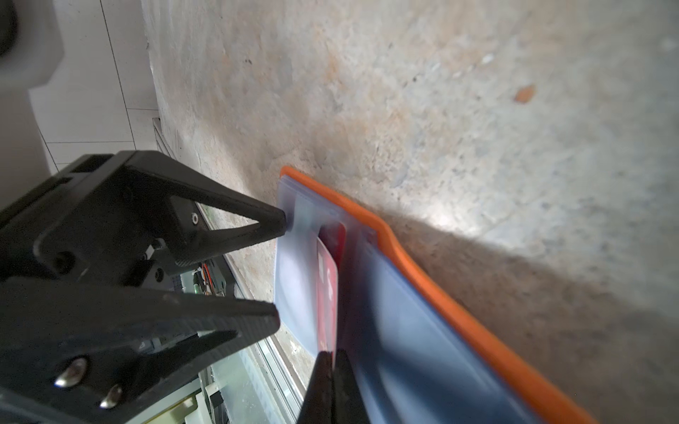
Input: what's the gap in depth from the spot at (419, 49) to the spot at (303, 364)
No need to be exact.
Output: 114 millimetres
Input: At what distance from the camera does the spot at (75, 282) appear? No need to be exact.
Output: 89 millimetres
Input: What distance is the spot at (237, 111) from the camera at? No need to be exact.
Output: 174 millimetres
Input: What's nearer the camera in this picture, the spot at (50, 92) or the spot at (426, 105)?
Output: The spot at (426, 105)
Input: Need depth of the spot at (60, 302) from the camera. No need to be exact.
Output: 65 millimetres
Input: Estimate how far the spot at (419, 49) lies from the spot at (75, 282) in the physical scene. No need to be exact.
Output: 140 millimetres
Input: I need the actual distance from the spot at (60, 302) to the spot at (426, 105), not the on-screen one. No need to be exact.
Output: 116 millimetres
